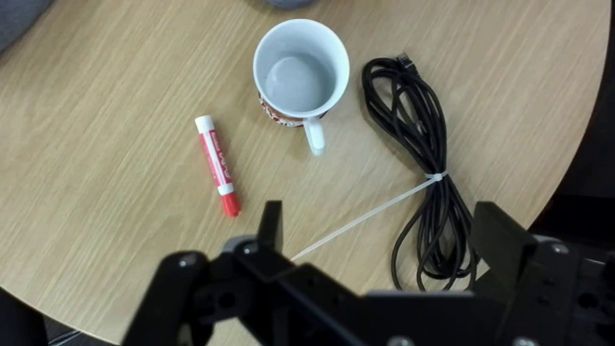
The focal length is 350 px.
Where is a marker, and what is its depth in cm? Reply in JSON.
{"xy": [217, 166], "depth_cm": 40.5}
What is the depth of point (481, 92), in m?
0.451
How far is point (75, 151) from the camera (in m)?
0.409
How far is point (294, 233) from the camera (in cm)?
43.2
